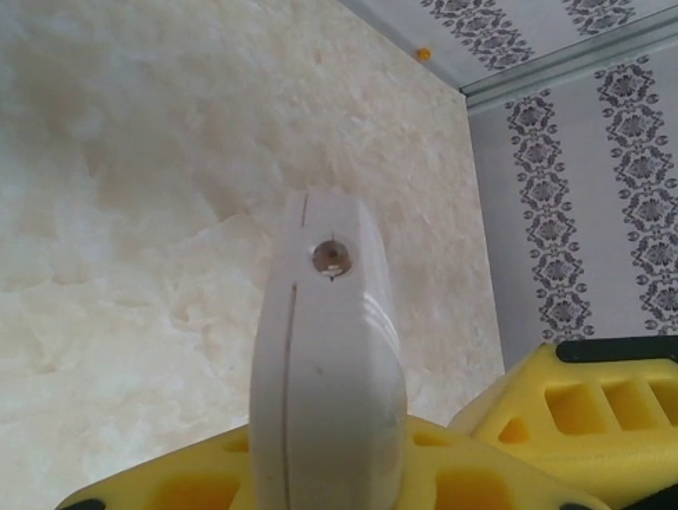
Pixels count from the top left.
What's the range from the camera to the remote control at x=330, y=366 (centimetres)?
Depth: 5.6 centimetres.
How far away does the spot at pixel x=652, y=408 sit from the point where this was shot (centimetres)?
It's roughly 11.1 centimetres from the lens.
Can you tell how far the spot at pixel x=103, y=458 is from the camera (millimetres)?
About 277 millimetres from the camera.
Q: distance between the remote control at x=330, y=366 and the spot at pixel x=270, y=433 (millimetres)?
They're about 9 millimetres apart.
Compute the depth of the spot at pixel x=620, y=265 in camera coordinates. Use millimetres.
I'd say 744 millimetres.
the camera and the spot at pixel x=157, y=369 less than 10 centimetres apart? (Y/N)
N.
